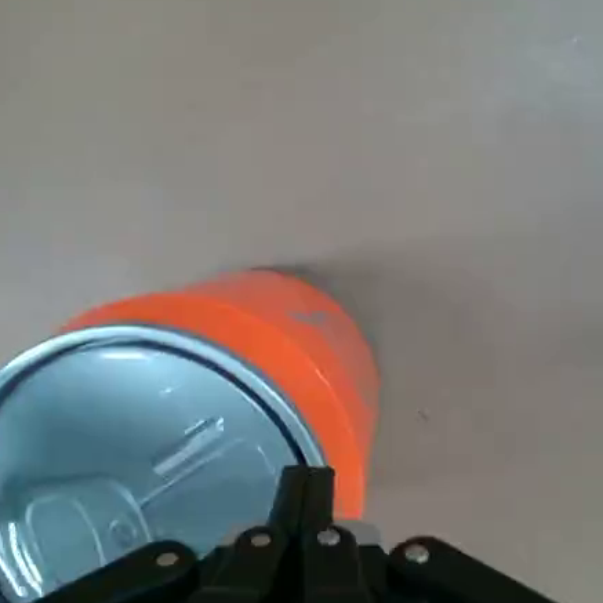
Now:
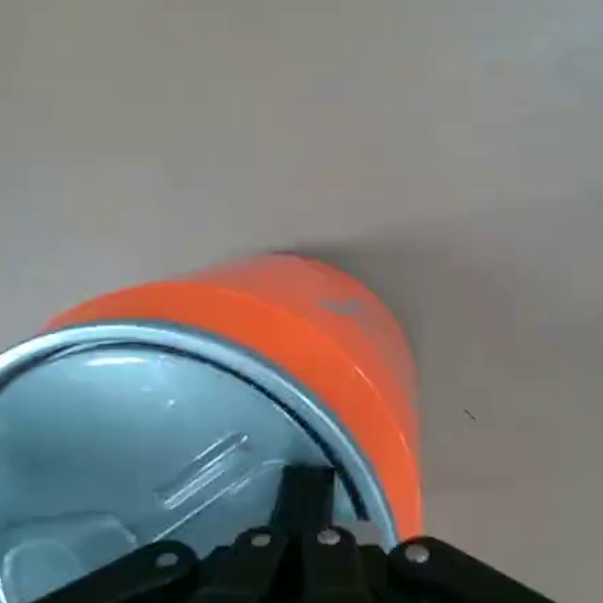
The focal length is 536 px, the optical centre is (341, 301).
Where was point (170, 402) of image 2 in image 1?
[165, 390]
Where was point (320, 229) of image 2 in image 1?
[300, 248]
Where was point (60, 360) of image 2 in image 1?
[78, 354]
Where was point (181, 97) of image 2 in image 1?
[180, 126]
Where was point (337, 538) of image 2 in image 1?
on the gripper
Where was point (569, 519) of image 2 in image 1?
[512, 513]
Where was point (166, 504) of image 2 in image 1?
[157, 470]
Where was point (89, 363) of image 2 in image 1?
[101, 357]
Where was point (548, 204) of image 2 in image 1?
[500, 234]
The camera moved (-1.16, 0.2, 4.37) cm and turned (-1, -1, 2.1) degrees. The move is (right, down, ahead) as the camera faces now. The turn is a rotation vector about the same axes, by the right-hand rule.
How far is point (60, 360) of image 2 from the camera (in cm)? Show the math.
In image 1: (78, 354)
Lens distortion: small
With the camera's turn undone = (78, 354) rotated by (1, 1, -2.1) degrees = (92, 353)
Parallax in x = 92 - 60 = 32 px
Pixels from centre = 92 - 341 = -249 px
Depth = (focal length × move right - pixels from centre × move ahead) / parallax = (536 × (-1.16) - (-249) × 4.37) / 32 = (-621.76 - (-1088.13)) / 32 = 466.37 / 32 = 14.6 cm
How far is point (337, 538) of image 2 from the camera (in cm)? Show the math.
In image 1: it moves with the camera, so can't triangulate
Depth by eye ≈ 10.7 cm
